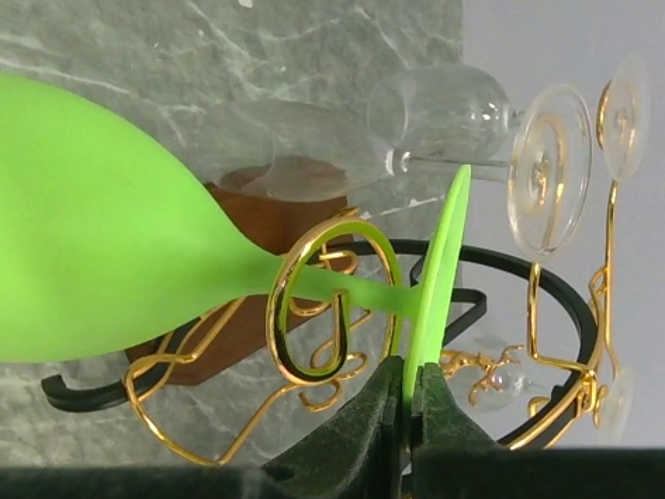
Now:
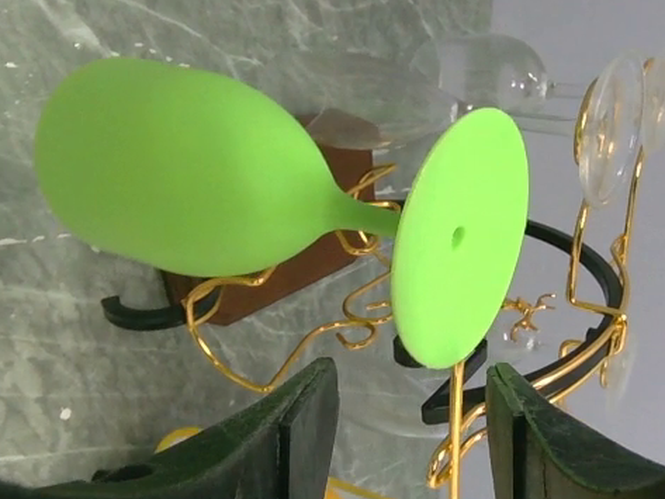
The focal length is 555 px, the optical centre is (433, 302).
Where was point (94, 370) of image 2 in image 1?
[57, 449]
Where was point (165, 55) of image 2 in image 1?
hidden
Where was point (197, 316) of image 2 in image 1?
[141, 392]
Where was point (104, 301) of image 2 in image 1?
[44, 384]
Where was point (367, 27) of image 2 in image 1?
[319, 51]
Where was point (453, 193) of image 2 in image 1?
moved
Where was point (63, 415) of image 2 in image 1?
out of view
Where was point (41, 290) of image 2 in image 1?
out of view
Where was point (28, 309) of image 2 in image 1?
out of view
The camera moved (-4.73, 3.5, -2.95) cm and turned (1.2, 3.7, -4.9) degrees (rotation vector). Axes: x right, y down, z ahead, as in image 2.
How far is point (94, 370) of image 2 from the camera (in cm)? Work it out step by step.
Same point in image 1: (57, 449)
Lens distortion: small
Corrected for the turn = (57, 449) rotated by (-1.2, -3.7, 4.9) degrees = (-13, 433)
Disparity in x = -13 - 94 = -107 px
Pixels from centre = -13 - 433 = -446 px
Depth = (focal length · move right - pixels from centre · move ahead) / disparity = (555 · (-4.73) - (-446) · (-2.95)) / (-107) = (-2625.15 - 1315.7) / (-107) = -3940.85 / (-107) = 36.8 cm
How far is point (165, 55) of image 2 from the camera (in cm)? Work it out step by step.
Same point in image 1: hidden, so can't triangulate
Estimated depth ≈ 34.7 cm
